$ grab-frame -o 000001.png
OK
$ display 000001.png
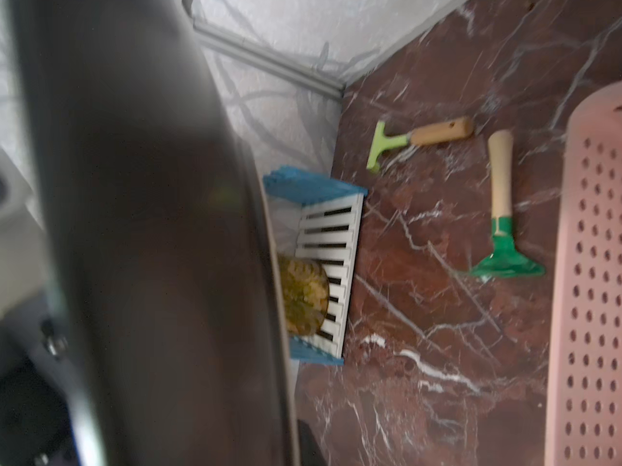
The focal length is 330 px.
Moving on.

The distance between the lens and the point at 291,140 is 77 cm.
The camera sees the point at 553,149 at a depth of 37 cm.
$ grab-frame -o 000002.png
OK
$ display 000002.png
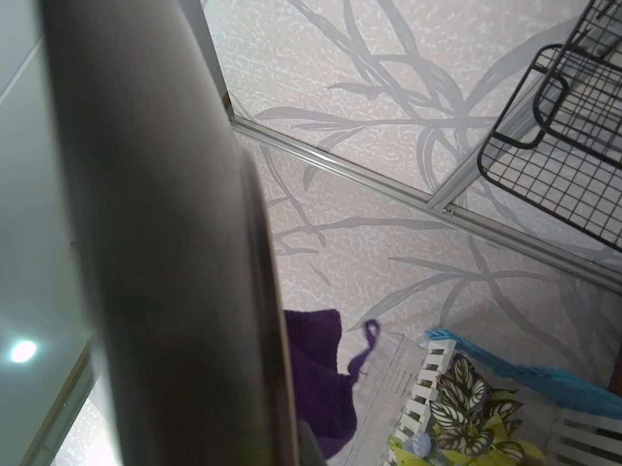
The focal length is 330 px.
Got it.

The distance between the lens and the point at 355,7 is 49 cm.
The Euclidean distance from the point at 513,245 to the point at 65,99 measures 89 cm.
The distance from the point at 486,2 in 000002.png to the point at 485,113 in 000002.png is 17 cm.
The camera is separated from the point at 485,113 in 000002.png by 57 cm.
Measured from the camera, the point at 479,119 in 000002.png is 58 cm away.
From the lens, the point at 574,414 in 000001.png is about 25 cm away.
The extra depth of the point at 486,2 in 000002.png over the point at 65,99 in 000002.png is 39 cm.
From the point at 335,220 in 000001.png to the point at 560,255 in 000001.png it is 41 cm.
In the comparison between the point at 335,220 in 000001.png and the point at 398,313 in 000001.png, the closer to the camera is the point at 398,313 in 000001.png.
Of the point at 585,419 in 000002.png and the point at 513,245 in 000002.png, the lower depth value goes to the point at 585,419 in 000002.png.
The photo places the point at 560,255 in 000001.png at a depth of 26 cm.
